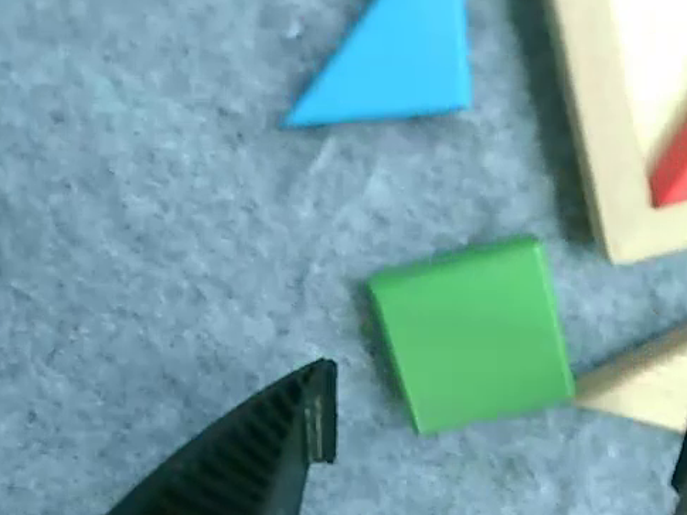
Input: i need the depth for the plain wooden triangle @ [662, 375]
Measure in millimeters.
Output: 132 millimetres or so.
Input: What is the direct line distance between the green square @ [473, 330] and the surface at [527, 286]? Measure in millimeters.
Output: roughly 14 millimetres
Input: Find the depth of the light blue triangle @ [393, 45]. Measure in millimeters.
Output: 113 millimetres from the camera.
Input: The green square @ [473, 330] is how far from the camera? Measure in millimeters.
Output: Somewhere near 130 millimetres.
Input: With the surface at [680, 249] as zero, what's the depth of the surface at [91, 507]? Measure in millimeters.
Output: Approximately 25 millimetres.
Input: the camera and the surface at [527, 286] less than 210 millimetres apart?
Output: Yes.
